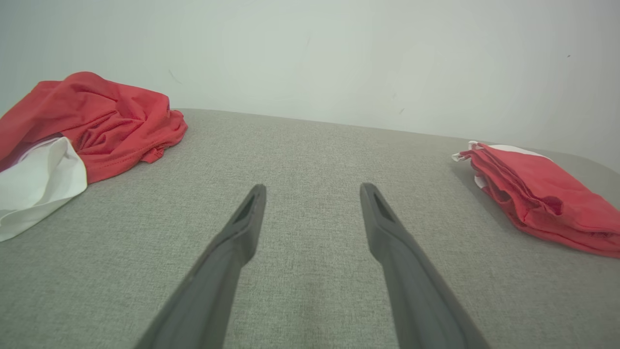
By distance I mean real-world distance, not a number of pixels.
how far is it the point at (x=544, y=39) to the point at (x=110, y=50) about 102.2 centimeters
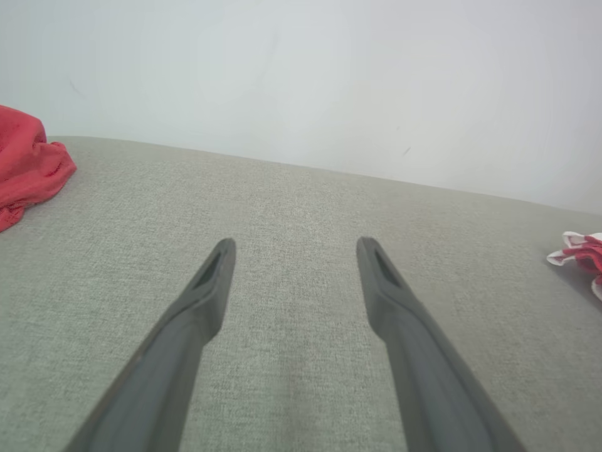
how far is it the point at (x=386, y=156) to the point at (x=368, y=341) about 45.5 centimeters
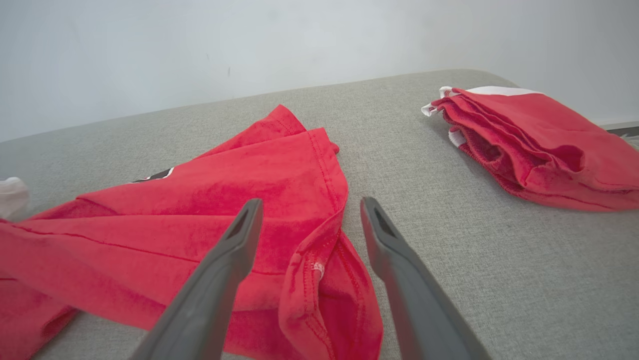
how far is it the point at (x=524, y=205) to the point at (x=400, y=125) about 14.2 centimeters
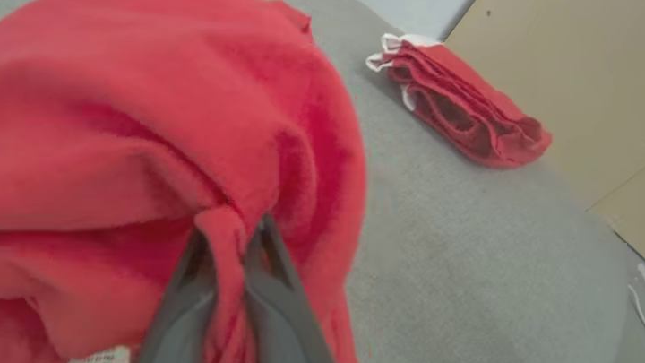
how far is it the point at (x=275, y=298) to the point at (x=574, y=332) about 35.5 centimeters
